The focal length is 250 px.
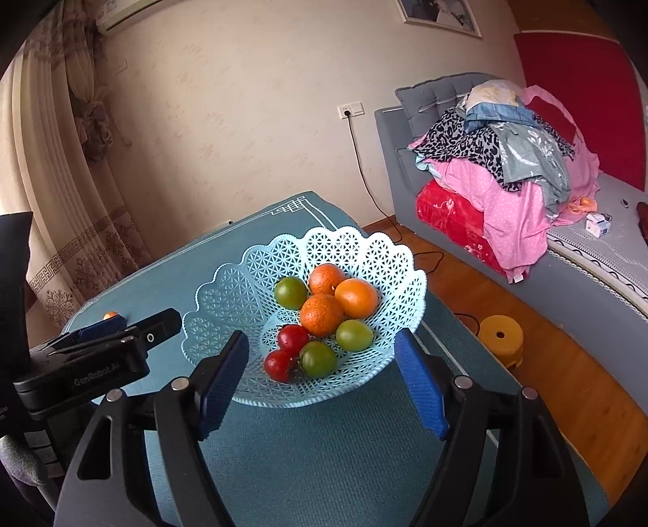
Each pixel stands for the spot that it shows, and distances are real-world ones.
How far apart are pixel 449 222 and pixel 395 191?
1.830ft

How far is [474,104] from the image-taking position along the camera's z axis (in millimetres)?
853

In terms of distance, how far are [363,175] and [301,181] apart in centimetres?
43.8

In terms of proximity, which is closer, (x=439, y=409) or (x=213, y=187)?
(x=439, y=409)

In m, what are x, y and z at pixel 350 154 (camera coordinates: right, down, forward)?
(0.185, -0.746, 1.515)

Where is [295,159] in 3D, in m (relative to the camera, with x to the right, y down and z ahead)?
(-0.163, -0.666, 1.423)

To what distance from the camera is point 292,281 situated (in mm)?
256

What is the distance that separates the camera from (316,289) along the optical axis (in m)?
0.25

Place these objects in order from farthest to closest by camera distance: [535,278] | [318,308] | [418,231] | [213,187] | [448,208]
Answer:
[418,231] > [213,187] > [448,208] > [535,278] > [318,308]

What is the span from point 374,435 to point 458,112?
1.58 metres

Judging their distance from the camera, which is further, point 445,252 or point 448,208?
point 445,252

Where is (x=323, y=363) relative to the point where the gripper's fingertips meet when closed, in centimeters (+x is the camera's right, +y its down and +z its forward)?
(0.0, 3.4, 4.6)

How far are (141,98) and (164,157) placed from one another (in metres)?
0.44

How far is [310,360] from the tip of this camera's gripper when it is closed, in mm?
58

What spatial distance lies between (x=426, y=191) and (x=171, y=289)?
1.42 m

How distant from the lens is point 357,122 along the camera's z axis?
142.8 centimetres

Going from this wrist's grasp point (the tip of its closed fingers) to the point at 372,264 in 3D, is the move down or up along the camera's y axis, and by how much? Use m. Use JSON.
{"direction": "up", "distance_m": 0.040}

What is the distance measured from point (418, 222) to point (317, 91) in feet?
3.51

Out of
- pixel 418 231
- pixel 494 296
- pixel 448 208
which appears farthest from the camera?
pixel 418 231

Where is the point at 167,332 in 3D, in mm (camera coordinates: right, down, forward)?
(-99, 41, 134)

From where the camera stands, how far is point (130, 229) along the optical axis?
116.6 centimetres

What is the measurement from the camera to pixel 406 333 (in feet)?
0.35

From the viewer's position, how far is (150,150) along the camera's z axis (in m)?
1.08

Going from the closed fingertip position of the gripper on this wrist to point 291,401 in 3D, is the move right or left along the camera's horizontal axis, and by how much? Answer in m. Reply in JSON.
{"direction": "left", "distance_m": 0.019}

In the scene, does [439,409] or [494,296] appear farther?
[494,296]

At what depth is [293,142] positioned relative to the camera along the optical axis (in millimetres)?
1370

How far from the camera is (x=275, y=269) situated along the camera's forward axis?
29.1 centimetres
